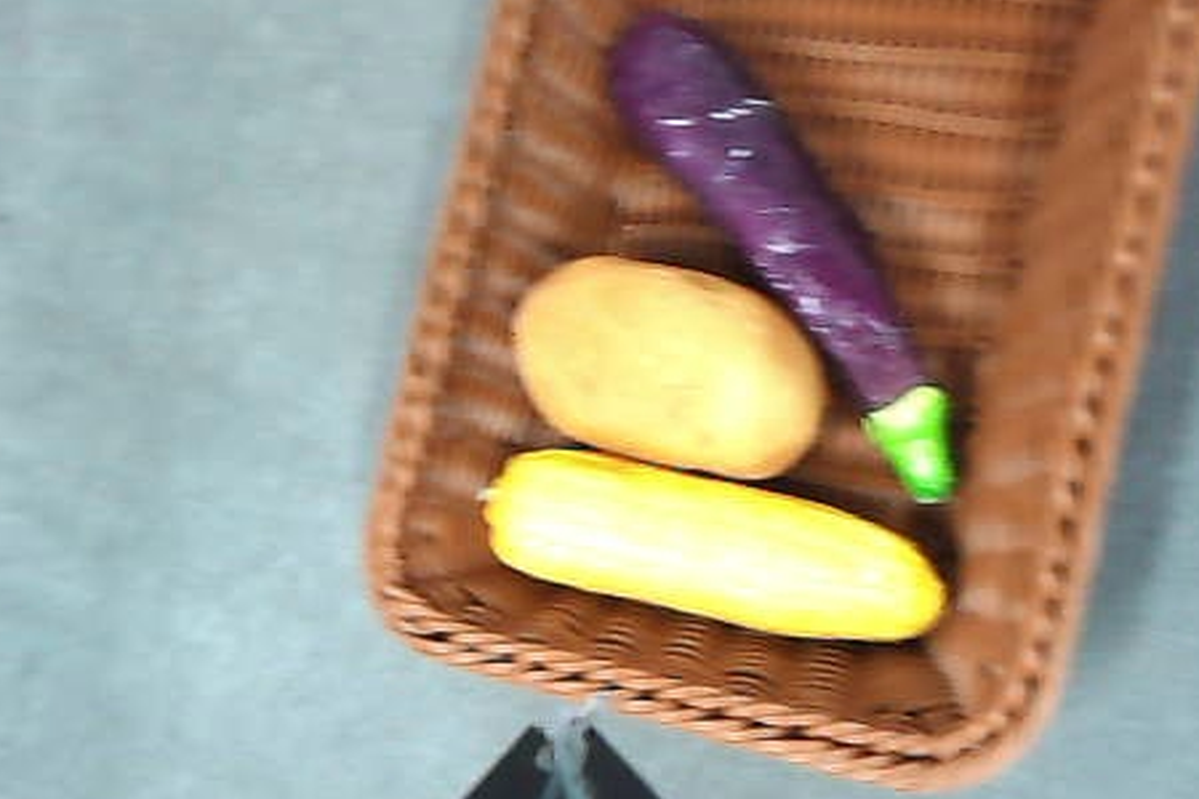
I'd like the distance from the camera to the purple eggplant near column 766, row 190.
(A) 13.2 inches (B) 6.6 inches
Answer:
(A) 13.2 inches
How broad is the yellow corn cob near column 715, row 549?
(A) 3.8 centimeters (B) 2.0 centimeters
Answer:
(A) 3.8 centimeters
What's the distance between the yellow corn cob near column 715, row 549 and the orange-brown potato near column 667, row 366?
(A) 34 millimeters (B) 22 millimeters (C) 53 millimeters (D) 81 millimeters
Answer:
(C) 53 millimeters
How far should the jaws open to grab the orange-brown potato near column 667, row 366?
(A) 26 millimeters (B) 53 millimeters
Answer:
(B) 53 millimeters
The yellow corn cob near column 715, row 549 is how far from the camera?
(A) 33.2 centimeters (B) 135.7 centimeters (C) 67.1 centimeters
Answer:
(A) 33.2 centimeters
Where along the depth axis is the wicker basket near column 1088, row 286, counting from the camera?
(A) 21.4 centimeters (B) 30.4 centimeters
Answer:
(B) 30.4 centimeters
